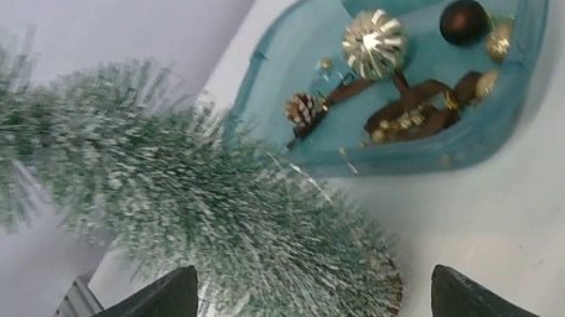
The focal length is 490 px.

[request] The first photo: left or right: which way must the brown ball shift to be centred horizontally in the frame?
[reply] Left
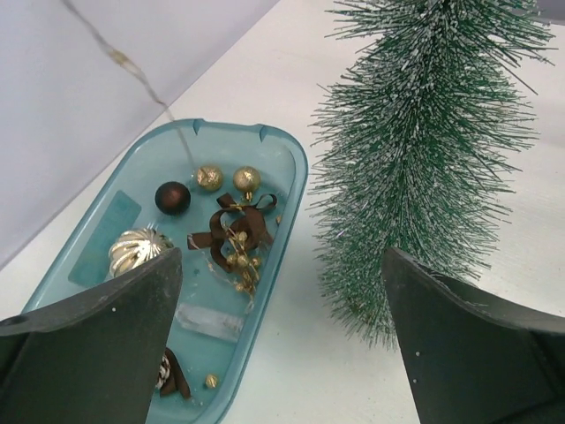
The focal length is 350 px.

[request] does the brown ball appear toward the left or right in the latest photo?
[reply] Left
